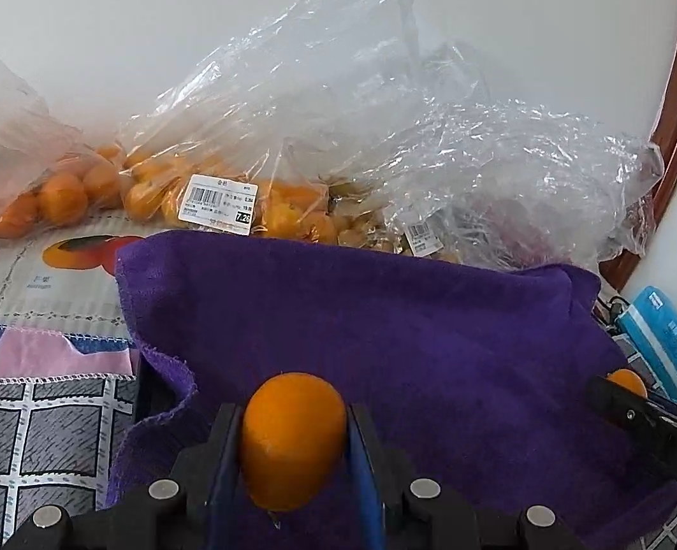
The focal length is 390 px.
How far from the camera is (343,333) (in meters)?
0.227

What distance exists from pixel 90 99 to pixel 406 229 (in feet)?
0.969

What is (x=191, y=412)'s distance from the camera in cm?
11.8

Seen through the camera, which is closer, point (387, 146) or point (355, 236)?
point (355, 236)

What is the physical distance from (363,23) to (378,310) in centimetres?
20.4

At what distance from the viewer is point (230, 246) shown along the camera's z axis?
0.696 feet

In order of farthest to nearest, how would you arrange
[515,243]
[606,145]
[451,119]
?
1. [515,243]
2. [451,119]
3. [606,145]

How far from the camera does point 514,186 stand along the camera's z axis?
29.1cm

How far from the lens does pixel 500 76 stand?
36.8 cm

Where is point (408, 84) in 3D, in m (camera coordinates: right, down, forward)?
(0.064, -0.165, 0.308)

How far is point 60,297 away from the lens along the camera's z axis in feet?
0.604

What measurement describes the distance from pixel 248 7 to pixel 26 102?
20.0 centimetres

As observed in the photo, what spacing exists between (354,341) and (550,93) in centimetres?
40.4

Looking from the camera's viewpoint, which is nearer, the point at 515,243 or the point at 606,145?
the point at 606,145

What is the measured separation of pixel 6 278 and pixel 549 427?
1.168ft

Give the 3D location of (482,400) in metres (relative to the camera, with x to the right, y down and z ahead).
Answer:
(0.088, 0.072, 0.215)

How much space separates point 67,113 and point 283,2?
0.217 meters

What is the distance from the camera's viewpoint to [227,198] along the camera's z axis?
0.267 m

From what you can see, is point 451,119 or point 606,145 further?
point 451,119

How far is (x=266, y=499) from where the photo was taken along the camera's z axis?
0.312 feet

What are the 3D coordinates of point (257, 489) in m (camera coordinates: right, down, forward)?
(-0.021, 0.058, 0.094)

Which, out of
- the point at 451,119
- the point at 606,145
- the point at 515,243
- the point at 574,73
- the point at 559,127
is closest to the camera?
the point at 606,145

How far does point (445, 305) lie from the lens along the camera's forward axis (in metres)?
0.272
